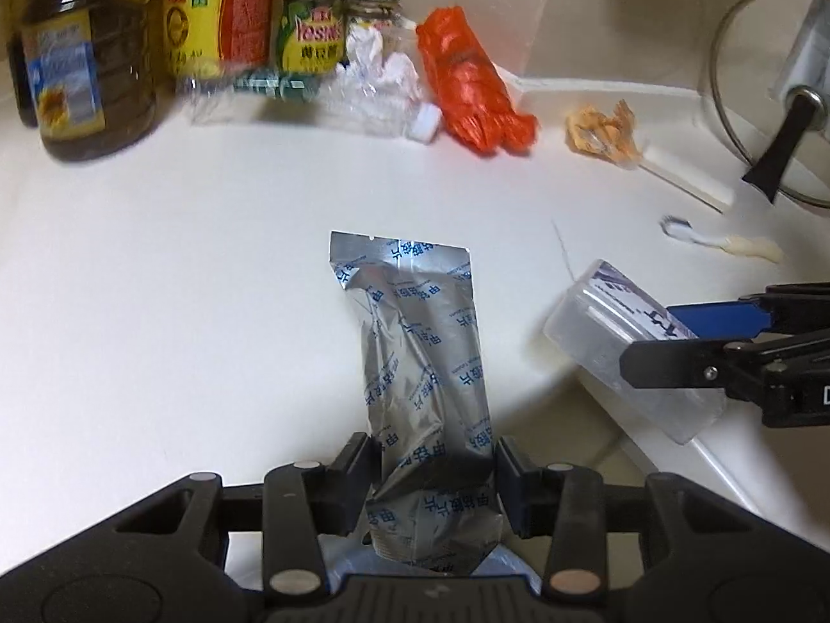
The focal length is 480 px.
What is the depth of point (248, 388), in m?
0.207
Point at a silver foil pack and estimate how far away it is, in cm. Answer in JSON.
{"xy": [432, 512], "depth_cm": 13.4}
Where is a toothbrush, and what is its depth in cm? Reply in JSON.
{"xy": [674, 225], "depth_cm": 37.1}
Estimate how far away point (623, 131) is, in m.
0.400
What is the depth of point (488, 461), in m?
0.140
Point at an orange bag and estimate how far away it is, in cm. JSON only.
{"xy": [471, 95], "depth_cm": 35.5}
